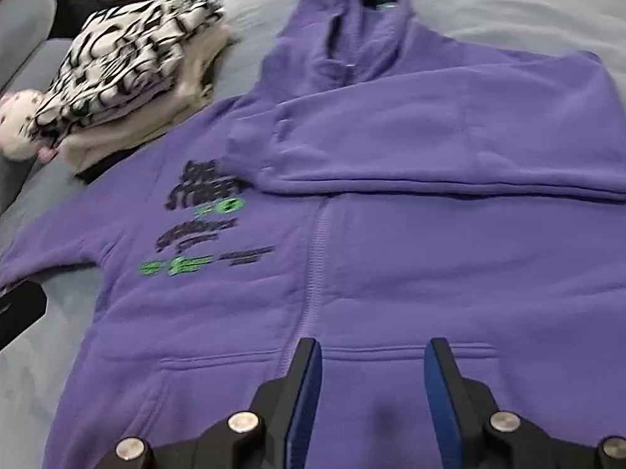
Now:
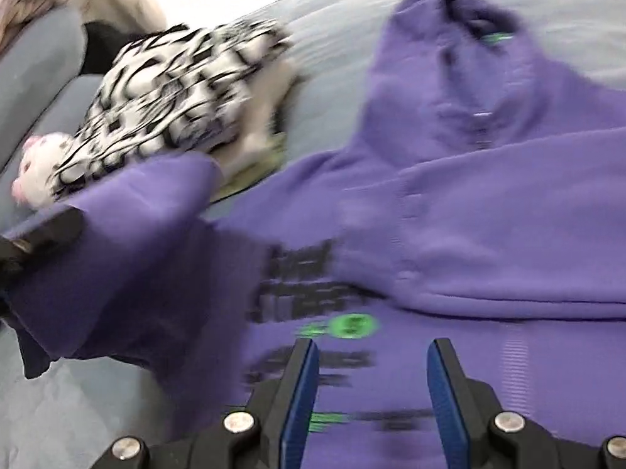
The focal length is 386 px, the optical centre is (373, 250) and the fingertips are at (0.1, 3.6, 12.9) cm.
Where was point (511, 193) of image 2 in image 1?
[346, 114]
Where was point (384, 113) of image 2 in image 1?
[276, 66]
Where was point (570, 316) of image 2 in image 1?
[367, 191]
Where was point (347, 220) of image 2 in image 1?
[231, 135]
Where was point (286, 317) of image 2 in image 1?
[190, 204]
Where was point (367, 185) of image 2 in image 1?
[254, 115]
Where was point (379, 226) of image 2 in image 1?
[256, 140]
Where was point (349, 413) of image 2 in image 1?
[215, 255]
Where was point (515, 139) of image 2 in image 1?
[365, 80]
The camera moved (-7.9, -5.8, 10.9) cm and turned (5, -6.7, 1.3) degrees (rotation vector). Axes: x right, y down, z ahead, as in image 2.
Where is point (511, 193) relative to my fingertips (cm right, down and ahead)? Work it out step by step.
Match in image 1: (346, 114)
Lens distortion: too large to triangulate
Depth ≈ 24.6 cm
Right of the camera ≈ 9.3 cm
Down from the camera ≈ -3.8 cm
From the fingertips = (right, down, depth) − fingertips = (9.3, -3.8, 24.6) − (0.1, 3.6, 12.9) = (9.2, -7.4, 11.7) cm
Between the fingers? no
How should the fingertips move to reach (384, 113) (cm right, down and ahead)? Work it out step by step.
Match in image 1: (276, 66)
Lens distortion: too large to triangulate
Depth ≈ 33.9 cm
Right of the camera ≈ 1.1 cm
Down from the camera ≈ -12.5 cm
From the fingertips = (right, down, depth) − fingertips = (1.1, -12.5, 33.9) − (0.1, 3.6, 12.9) = (1.0, -16.1, 21.0) cm
Between the fingers? no
